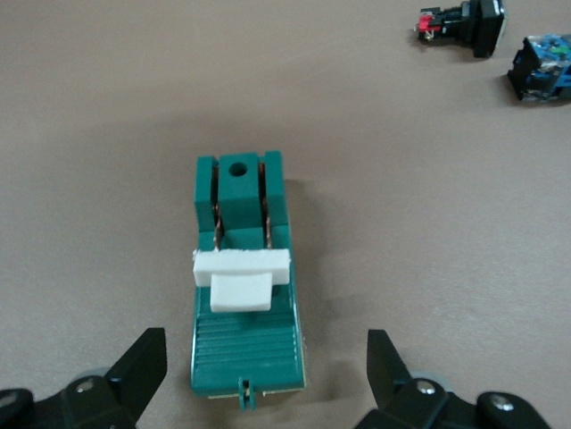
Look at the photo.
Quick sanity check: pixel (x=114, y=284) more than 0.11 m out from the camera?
yes

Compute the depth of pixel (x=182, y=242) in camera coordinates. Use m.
0.196

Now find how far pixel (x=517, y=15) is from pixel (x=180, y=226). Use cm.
34.7

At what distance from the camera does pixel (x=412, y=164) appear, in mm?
222

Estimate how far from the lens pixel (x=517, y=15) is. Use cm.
31.1

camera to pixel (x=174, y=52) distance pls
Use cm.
30.0

